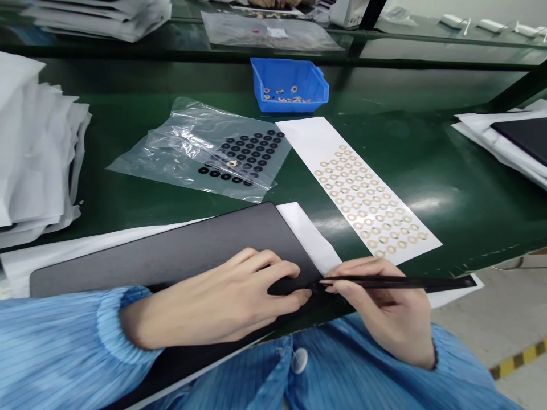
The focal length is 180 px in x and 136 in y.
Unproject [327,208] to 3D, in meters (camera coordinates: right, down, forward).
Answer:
(0.072, 0.006, 0.232)

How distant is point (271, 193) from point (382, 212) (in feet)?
0.519

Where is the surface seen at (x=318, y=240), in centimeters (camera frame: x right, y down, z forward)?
(5.3, 5.6, 20.4)

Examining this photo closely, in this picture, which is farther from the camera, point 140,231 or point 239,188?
point 239,188

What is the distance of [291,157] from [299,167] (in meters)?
0.027

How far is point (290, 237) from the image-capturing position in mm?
203

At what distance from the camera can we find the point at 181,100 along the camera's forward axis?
285 millimetres

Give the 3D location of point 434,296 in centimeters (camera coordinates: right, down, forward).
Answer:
(55.7, 41.9, 58.3)

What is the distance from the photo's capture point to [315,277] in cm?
18.5

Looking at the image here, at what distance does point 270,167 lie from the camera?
262 millimetres

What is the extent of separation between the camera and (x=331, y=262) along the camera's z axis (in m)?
0.194

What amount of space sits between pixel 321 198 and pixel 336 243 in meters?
0.080

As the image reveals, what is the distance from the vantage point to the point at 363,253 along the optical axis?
20.7cm

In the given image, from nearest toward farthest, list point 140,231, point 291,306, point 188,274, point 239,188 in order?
point 291,306 < point 188,274 < point 140,231 < point 239,188

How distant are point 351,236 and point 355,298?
0.095m

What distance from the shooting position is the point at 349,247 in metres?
0.208

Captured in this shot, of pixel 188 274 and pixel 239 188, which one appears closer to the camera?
pixel 188 274

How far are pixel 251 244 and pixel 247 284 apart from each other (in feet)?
0.214

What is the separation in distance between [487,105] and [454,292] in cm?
76.3

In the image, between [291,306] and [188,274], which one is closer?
[291,306]

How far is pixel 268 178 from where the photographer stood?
25.0 centimetres

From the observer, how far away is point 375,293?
16.8 cm

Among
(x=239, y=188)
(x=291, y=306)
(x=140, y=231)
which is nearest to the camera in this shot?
(x=291, y=306)
